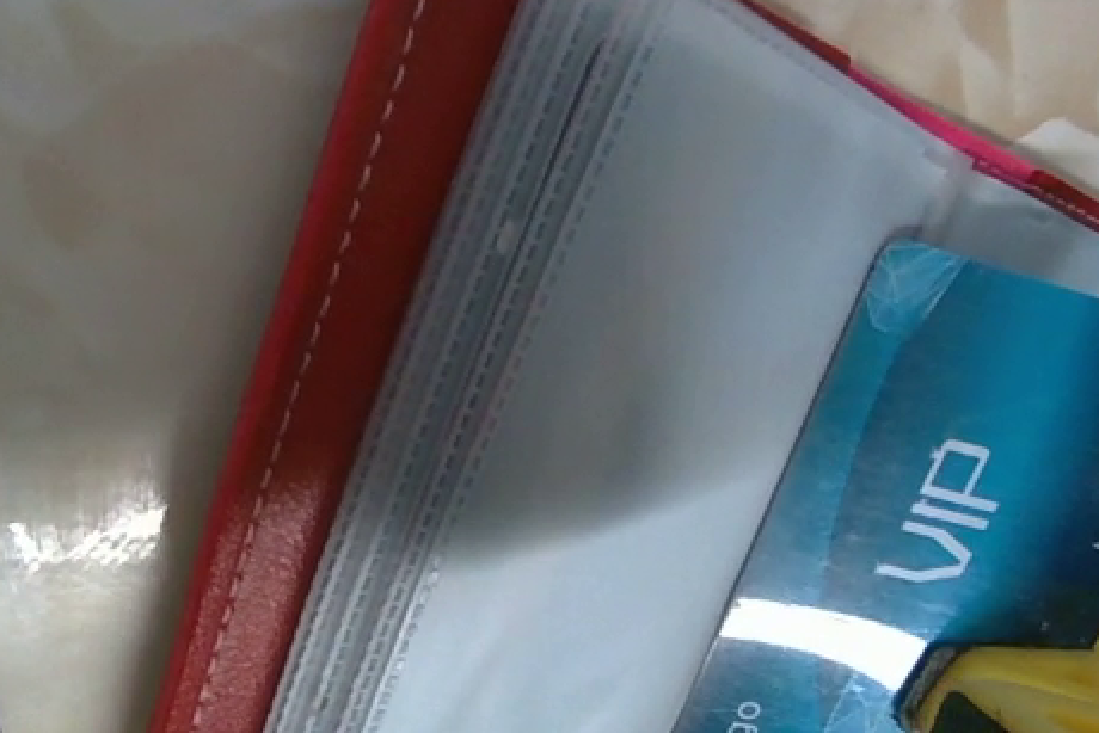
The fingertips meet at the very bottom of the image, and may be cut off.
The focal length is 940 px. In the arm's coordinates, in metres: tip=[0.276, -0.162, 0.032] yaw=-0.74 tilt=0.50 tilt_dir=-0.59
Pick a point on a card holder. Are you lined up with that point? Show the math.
Card holder: pixel (328, 371)
Where the gripper would land: (417, 668)
Gap right in the picture ≈ -0.006 m
Gap up in the picture ≈ 0.033 m
Picture right, in the arm's axes = (cos(yaw), sin(yaw)) = (cos(-0.74), sin(-0.74)) = (0.738, -0.674)
Picture up, in the arm's axes = (-sin(yaw), cos(yaw)) = (0.674, 0.738)
Move = gap right * picture right + gap up * picture up = -0.006 * (0.738, -0.674) + 0.033 * (0.674, 0.738) = (0.018, 0.028) m
Target = tip + move = (0.276, -0.162) + (0.018, 0.028) = (0.294, -0.134) m
Length of the move = sqrt(0.018^2 + 0.028^2) = 0.033 m
Lined up (within 0.02 m)? 0.033 >= 0.02, so no
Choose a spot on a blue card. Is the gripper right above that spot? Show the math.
Blue card: pixel (995, 488)
Where the gripper would land: (417, 668)
Gap right in the picture ≈ 0.078 m
Gap up in the picture ≈ 0.009 m
Picture right, in the arm's axes = (cos(yaw), sin(yaw)) = (cos(-0.74), sin(-0.74)) = (0.738, -0.674)
Picture up, in the arm's axes = (-sin(yaw), cos(yaw)) = (0.674, 0.738)
Move = gap right * picture right + gap up * picture up = 0.078 * (0.738, -0.674) + 0.009 * (0.674, 0.738) = (0.064, -0.046) m
Target = tip + move = (0.276, -0.162) + (0.064, -0.046) = (0.340, -0.208) m
Length of the move = sqrt(0.064^2 + (-0.046)^2) = 0.079 m
Lined up (within 0.02 m)? 0.079 >= 0.02, so no
